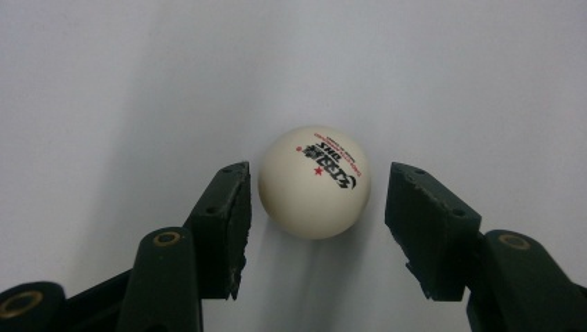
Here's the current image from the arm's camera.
**i wonder if the white ball is wider than 0.07 metres
(yes/no)**
no

**Can you tell how far the white ball is from the camera (metres)?**
I'd estimate 0.084 metres.

